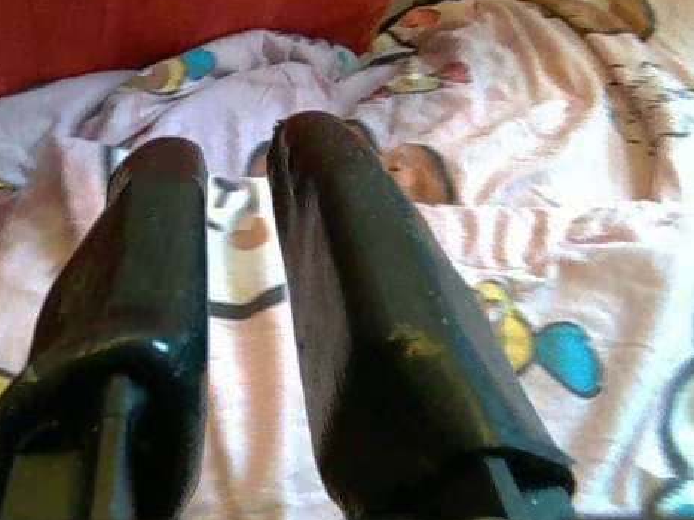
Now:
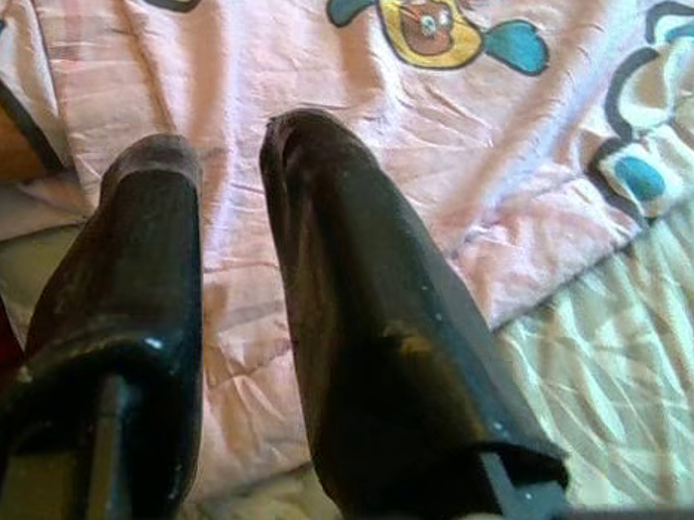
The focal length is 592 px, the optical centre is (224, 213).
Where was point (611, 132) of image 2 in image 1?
[667, 470]
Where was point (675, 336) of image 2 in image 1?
out of view
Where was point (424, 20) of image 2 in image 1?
hidden
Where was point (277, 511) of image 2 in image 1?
out of view
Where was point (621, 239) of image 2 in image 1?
out of view
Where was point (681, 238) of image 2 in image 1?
out of view
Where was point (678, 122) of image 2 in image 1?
out of view
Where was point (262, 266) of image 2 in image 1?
out of view
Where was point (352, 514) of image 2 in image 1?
on the gripper
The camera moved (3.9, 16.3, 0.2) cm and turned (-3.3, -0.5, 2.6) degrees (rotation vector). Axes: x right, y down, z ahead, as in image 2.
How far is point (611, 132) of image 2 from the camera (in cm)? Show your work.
Match in image 1: (667, 470)
Lens distortion: small
With the camera's turn undone = (667, 470) rotated by (3.3, 0.5, -2.6) degrees = (676, 412)
Disparity in y = 412 − 132 = 280 px
Pixels from centre = 412 − 213 = 199 px
Depth = (focal length × move down − pixels from centre × move ahead) ÷ disparity = (592 × 16.3 − 199 × 0.2) ÷ 280 = (9649.6 − 39.8) ÷ 280 = 9609.8 ÷ 280 = 34.3 cm
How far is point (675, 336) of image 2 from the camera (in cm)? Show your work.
Match in image 1: out of view, so can't triangulate
Depth by eye ≈ 28.5 cm
